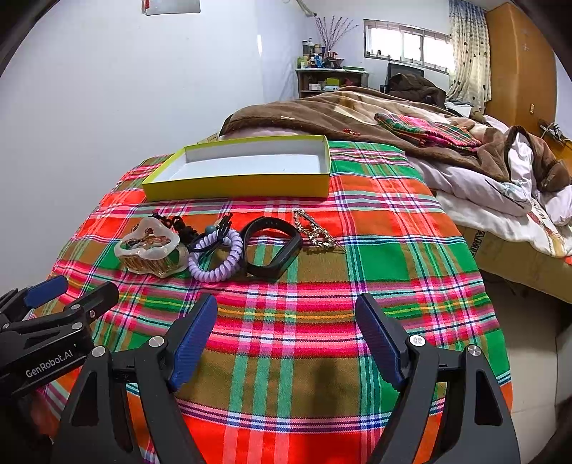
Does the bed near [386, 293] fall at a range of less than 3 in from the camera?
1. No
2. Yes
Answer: 1
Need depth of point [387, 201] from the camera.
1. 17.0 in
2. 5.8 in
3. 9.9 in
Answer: 3
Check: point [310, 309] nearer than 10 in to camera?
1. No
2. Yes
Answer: 2
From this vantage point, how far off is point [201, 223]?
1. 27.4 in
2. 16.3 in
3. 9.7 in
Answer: 3
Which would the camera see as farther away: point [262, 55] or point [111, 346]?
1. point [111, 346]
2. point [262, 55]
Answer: 2
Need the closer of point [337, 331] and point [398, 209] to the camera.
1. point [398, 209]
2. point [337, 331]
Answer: 2
